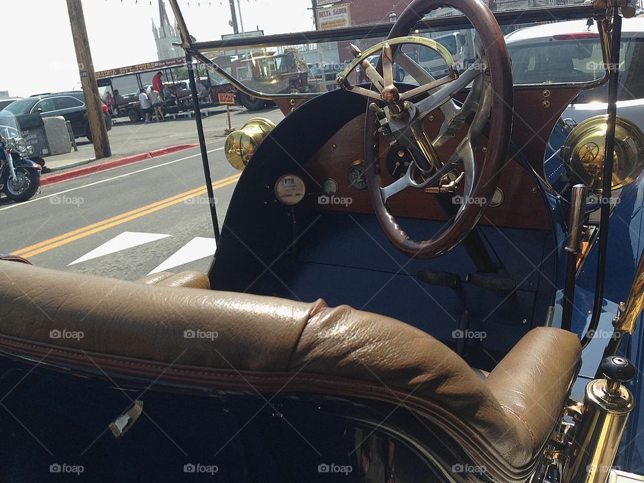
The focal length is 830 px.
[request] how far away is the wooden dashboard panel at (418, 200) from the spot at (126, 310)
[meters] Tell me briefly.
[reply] Somewhere around 0.99 metres.
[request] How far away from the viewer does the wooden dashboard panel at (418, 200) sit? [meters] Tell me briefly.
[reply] Somewhere near 2.59 metres.
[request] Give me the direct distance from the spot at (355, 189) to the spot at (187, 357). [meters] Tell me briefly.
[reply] Roughly 0.86 metres.
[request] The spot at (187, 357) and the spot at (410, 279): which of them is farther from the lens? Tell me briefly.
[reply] I think the spot at (410, 279).
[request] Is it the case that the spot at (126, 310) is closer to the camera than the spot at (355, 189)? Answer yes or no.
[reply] yes
